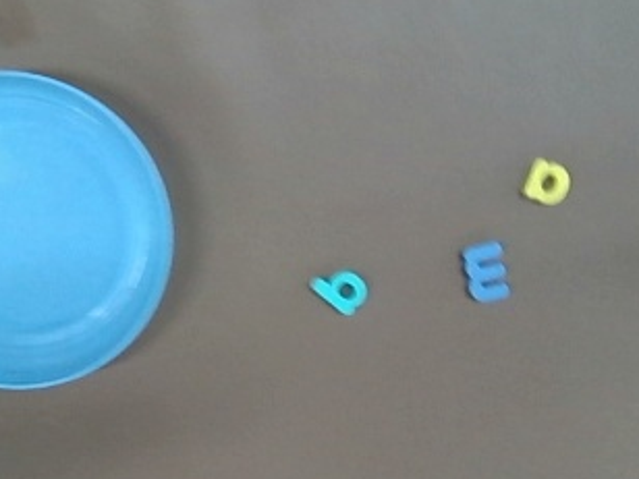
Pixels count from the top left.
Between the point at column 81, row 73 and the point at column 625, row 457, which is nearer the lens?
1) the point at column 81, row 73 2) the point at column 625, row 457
1) the point at column 81, row 73

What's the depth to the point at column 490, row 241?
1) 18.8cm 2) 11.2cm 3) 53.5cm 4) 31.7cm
3) 53.5cm

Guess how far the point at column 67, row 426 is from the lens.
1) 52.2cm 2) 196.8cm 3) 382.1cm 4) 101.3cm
1) 52.2cm

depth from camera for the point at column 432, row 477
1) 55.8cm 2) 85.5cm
1) 55.8cm

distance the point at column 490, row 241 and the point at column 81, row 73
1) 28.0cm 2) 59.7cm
1) 28.0cm

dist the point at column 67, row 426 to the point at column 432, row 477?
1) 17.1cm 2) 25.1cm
2) 25.1cm

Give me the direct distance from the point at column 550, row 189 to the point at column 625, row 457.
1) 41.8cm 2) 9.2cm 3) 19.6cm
3) 19.6cm

